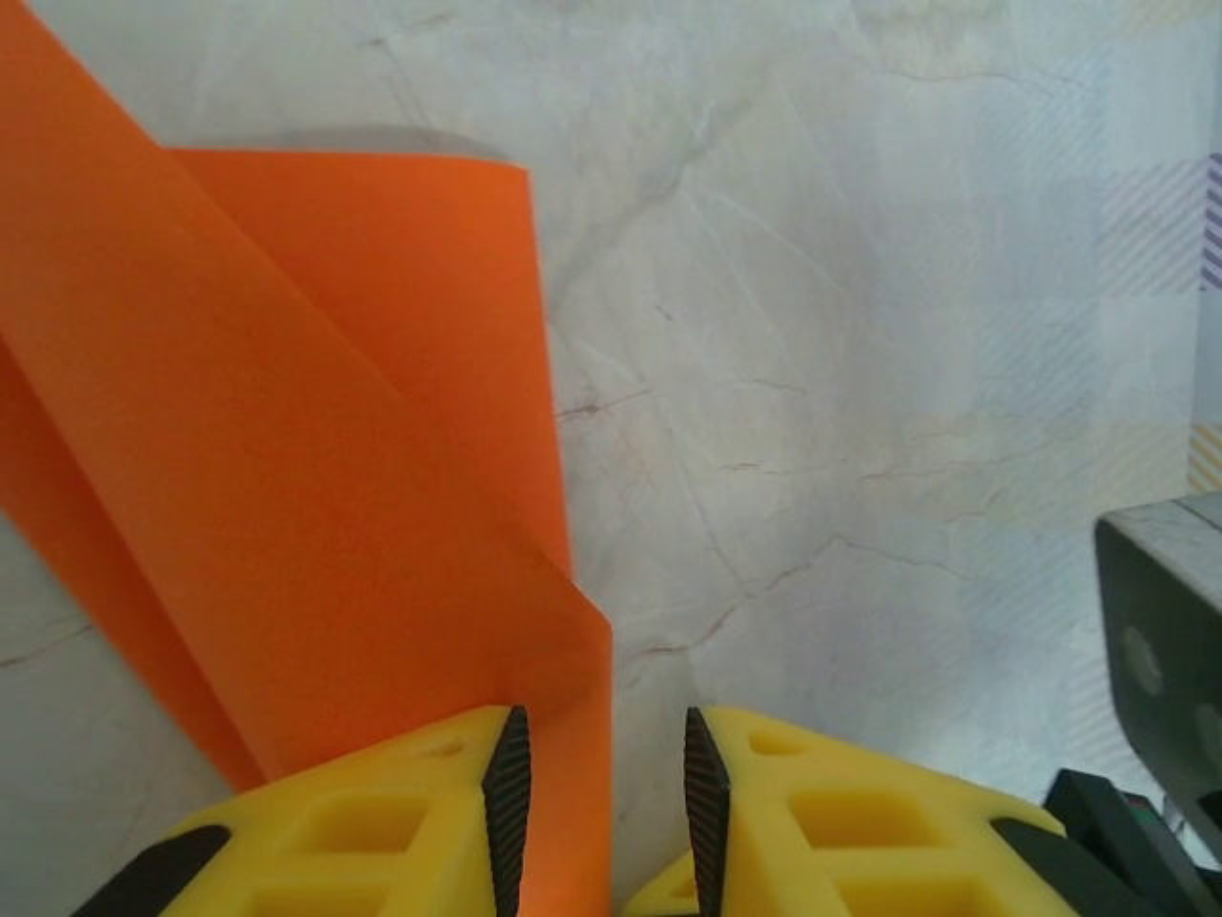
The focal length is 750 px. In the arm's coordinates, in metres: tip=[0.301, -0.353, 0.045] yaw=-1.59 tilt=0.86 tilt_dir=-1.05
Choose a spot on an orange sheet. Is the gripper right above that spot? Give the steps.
Orange sheet: pixel (298, 501)
Going straight down, the gripper lands at: (523, 709)
Error right in the picture ~ -0.030 m
Error up in the picture ~ 0.031 m
Picture right, in the arm's axes = (cos(yaw), sin(yaw)) = (cos(-1.59), sin(-1.59)) = (-0.019, -1.000)
Picture up, in the arm's axes = (-sin(yaw), cos(yaw)) = (1.000, -0.019)
Move = error right * picture right + error up * picture up = -0.030 * (-0.019, -1.000) + 0.031 * (1.000, -0.019) = (0.032, 0.029) m
Goal = tip + move = (0.301, -0.353) + (0.032, 0.029) = (0.333, -0.324) m
Length of the move = sqrt(0.032**2 + 0.029**2) = 0.043 m
Lined up (within 0.02 m)? 0.043 >= 0.02, so no
